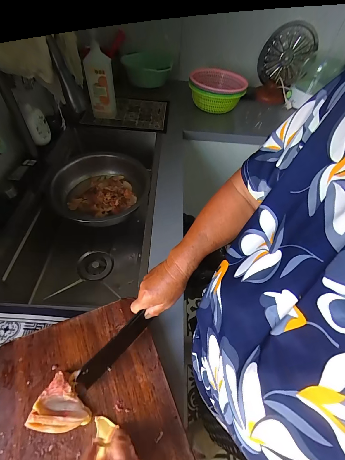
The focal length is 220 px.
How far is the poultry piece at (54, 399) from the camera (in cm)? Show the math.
Endpoints: (27, 417), (91, 417)
Actual size ≈ 10.6 cm
Size in the image = 91 − 27 = 64 px
Depth = focal length × actual size / size in the image = 220 × 10.6 / 64 = 36.4 cm
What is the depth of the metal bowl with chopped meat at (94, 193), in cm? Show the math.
Endpoints: (49, 189), (149, 189)
Actual size ≈ 36.3 cm
Size in the image = 149 − 49 = 100 px
Depth = focal length × actual size / size in the image = 220 × 36.3 / 100 = 79.9 cm
